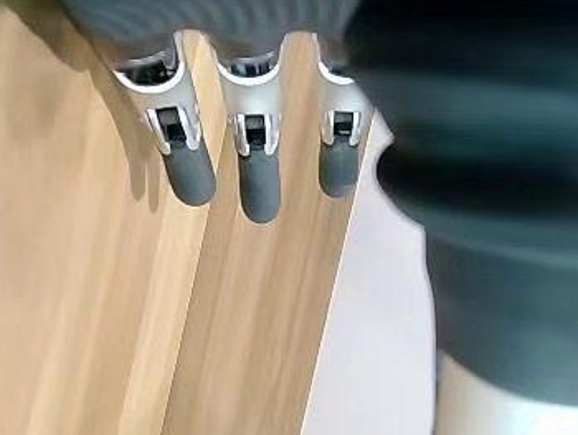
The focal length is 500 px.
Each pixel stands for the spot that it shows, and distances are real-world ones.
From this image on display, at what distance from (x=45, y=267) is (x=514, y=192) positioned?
0.089m

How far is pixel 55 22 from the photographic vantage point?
0.091 meters

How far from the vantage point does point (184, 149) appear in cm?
14.3

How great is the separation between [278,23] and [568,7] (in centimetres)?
5.2

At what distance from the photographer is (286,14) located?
2.97 inches

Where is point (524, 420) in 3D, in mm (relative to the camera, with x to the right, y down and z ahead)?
(27, 23, 55)

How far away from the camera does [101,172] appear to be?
12.2 centimetres

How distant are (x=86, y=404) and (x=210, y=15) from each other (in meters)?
0.105

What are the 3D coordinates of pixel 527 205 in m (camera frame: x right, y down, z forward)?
(0.022, -0.001, 0.046)

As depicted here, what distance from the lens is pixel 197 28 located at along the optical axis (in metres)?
0.095

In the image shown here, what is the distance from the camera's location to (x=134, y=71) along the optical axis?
0.360 ft

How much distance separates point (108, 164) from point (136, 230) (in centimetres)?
2.7

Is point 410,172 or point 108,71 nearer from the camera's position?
point 410,172

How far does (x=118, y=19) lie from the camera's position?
0.281ft

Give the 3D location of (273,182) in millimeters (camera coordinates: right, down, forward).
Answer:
(-5, -12, 174)

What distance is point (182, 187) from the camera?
14.5cm

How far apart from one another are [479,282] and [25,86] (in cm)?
7.5

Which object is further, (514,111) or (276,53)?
(276,53)

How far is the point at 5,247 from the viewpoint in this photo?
0.291 feet

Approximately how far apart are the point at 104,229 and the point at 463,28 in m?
0.105

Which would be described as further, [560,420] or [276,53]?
[276,53]
